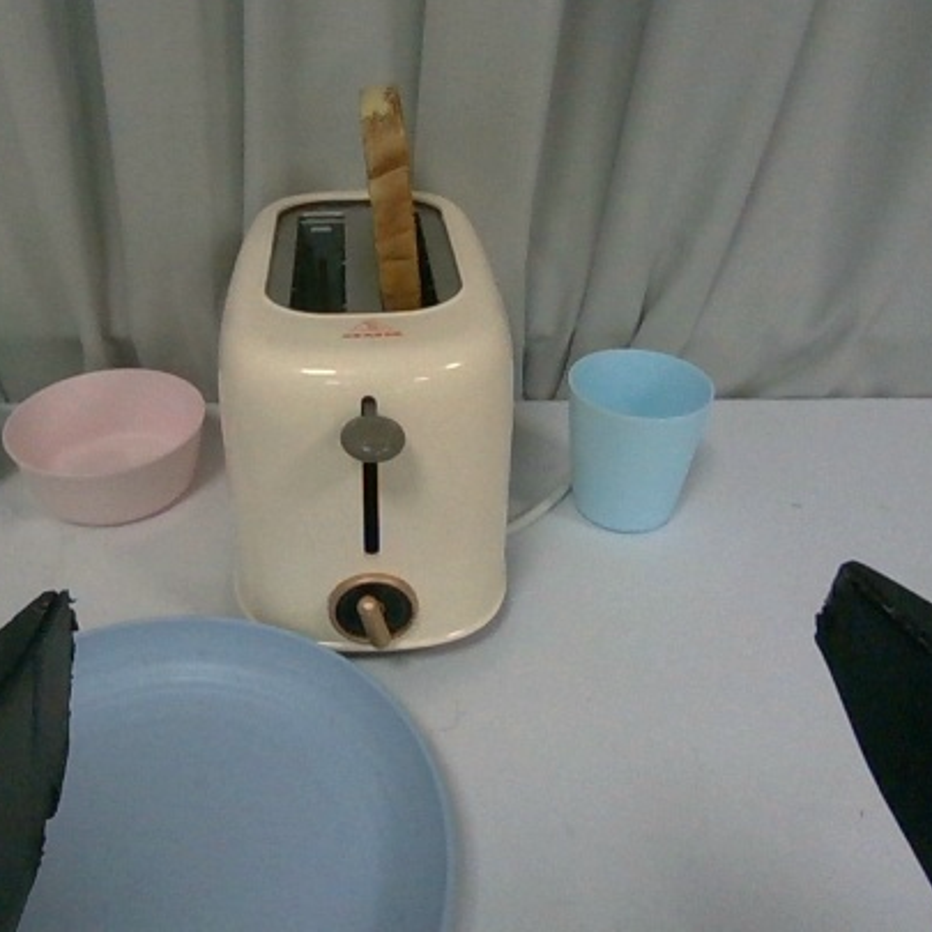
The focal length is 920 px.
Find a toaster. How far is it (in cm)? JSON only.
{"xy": [369, 415], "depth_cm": 34.5}
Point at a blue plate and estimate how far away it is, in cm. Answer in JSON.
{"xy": [251, 788], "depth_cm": 36.6}
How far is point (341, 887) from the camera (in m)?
0.328
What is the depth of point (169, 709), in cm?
40.1
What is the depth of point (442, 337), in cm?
36.7
